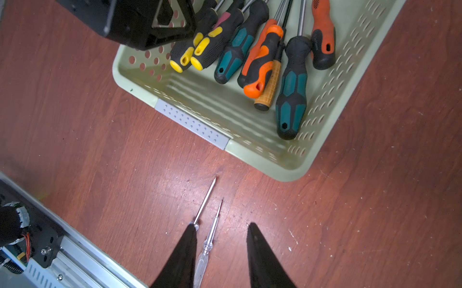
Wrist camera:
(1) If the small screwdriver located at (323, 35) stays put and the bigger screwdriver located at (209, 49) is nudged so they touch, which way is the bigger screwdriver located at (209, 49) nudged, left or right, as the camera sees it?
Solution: Right.
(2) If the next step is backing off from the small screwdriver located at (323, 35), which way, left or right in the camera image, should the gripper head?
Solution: Left.
